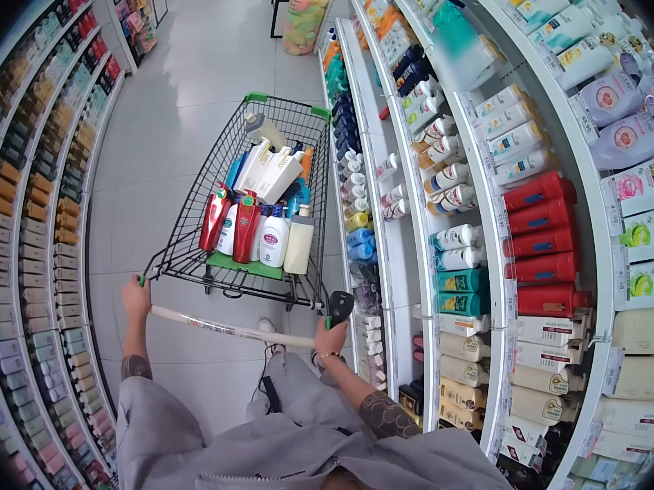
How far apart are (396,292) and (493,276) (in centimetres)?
60.6

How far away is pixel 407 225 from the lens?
1.181 metres

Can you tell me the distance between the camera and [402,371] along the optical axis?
3.431ft

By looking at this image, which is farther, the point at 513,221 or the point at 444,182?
the point at 444,182

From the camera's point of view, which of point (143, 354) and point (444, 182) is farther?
point (444, 182)

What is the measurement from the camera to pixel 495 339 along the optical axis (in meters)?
0.501

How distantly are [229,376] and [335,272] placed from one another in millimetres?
1030

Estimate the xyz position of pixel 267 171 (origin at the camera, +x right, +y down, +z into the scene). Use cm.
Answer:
(-23.1, -28.5, 93.0)

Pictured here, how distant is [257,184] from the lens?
0.914 m

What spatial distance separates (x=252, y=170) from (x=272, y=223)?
0.791 ft

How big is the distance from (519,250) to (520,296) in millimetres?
109

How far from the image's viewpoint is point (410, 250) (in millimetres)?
1183

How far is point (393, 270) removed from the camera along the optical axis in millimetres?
1115

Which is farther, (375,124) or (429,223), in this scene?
(375,124)

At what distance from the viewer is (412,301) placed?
1.126 metres

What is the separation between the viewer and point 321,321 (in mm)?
624

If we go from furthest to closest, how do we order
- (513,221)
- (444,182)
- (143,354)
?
(444,182) > (513,221) > (143,354)

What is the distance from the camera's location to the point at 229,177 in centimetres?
99.0

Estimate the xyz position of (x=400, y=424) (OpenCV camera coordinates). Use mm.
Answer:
(128, 314, 347)

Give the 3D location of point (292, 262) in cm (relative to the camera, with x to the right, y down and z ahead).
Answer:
(-12.0, 6.1, 86.9)

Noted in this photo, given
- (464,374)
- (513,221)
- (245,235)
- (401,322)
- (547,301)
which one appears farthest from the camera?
(401,322)

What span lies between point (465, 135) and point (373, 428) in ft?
2.393

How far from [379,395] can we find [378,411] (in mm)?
37
